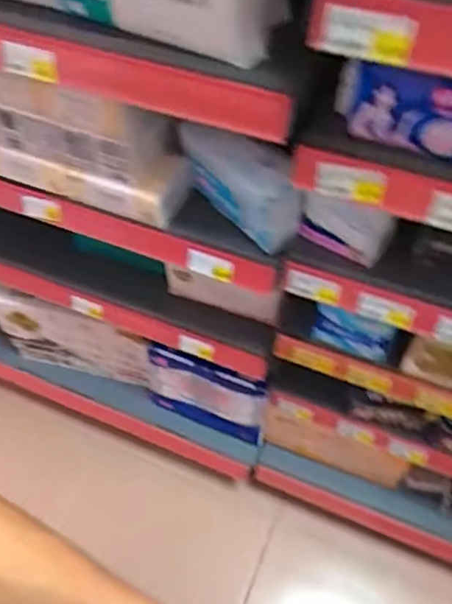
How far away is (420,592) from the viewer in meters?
1.16

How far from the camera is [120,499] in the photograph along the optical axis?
1469 millimetres

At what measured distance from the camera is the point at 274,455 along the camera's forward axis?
1202mm

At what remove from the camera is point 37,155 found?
731 millimetres

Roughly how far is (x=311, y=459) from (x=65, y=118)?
2.741ft

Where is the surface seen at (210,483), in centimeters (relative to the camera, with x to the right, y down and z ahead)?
(-3.7, 45.0, 137.1)

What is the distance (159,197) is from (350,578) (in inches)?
38.20

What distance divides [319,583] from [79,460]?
71.3cm

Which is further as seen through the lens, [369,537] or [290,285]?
[369,537]

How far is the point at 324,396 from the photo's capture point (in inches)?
38.68

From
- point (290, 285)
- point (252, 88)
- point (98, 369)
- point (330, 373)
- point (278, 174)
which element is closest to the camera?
point (252, 88)

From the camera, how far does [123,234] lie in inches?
29.60

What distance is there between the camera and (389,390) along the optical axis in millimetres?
800

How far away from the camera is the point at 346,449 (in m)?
1.12

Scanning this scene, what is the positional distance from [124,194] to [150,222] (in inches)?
1.96

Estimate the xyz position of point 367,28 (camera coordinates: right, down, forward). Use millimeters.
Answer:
(100, -194, 403)

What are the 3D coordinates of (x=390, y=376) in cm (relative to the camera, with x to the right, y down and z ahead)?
(22.9, 10.3, 78.0)

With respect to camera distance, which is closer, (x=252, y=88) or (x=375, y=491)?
(x=252, y=88)

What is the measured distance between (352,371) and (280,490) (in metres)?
0.52

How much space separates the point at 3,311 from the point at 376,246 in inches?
32.79

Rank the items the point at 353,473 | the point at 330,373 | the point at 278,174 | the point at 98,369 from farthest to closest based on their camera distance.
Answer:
the point at 98,369 → the point at 353,473 → the point at 330,373 → the point at 278,174

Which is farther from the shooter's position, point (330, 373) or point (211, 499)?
point (211, 499)

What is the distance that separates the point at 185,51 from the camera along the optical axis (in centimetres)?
51.5
